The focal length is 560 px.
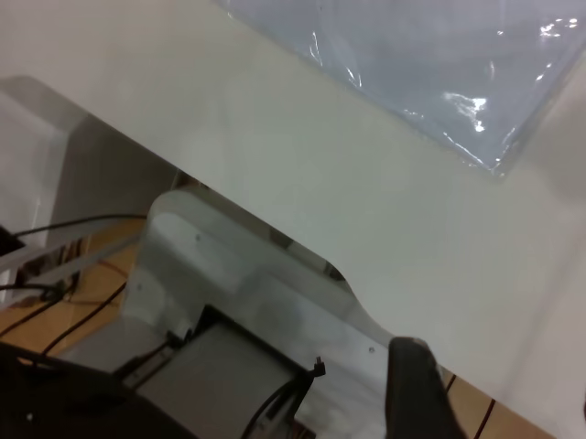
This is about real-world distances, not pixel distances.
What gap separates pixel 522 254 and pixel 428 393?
0.295 metres

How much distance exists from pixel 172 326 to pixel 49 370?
30.0cm

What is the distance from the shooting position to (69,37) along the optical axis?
1.520 feet

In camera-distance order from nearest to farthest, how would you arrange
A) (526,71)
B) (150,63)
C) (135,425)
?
(526,71) < (150,63) < (135,425)

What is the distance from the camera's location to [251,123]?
16.41 inches

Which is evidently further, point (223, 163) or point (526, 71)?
point (223, 163)

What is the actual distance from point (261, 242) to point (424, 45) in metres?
0.439

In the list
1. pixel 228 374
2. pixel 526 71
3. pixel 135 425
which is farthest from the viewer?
pixel 228 374

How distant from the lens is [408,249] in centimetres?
39.7

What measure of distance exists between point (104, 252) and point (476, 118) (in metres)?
0.842

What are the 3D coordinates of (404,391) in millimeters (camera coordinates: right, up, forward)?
(21, -30, 100)

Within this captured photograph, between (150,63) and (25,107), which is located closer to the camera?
(150,63)

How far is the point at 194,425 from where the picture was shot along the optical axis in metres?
0.627

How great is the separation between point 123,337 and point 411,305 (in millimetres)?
558

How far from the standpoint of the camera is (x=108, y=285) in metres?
1.357

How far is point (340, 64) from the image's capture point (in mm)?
371

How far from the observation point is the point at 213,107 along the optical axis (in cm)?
42.6

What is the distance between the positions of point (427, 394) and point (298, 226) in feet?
1.092

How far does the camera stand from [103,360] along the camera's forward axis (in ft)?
2.562

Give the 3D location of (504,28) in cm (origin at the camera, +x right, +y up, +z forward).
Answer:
(12.4, 11.2, 32.2)

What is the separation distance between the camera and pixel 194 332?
2.731 ft

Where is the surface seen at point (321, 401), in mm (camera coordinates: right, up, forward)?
(47, -249, 782)
